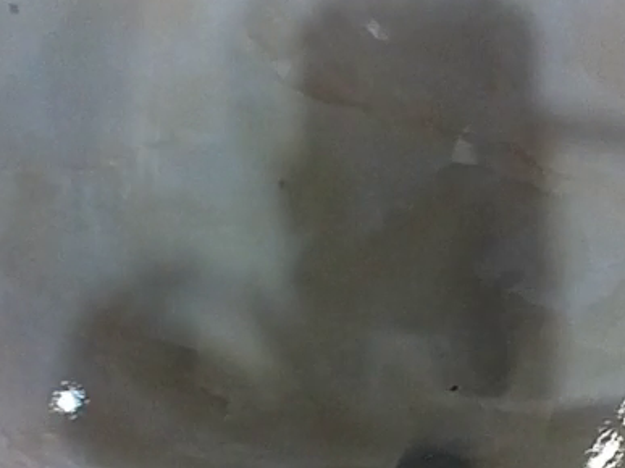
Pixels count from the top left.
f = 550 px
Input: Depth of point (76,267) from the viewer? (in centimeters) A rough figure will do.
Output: Relative to the camera, point (76,267) sits at a depth of 11 centimeters.
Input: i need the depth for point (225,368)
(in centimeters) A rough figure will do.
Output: Point (225,368) has a depth from the camera of 11 centimeters.
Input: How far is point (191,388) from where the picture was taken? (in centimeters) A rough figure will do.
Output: Point (191,388) appears at a camera distance of 12 centimeters.
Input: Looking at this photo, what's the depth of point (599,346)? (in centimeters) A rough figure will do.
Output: The range from the camera to point (599,346) is 9 centimeters.
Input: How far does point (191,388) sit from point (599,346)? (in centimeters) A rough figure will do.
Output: The distance of point (599,346) from point (191,388) is about 9 centimeters.
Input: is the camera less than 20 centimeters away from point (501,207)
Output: yes
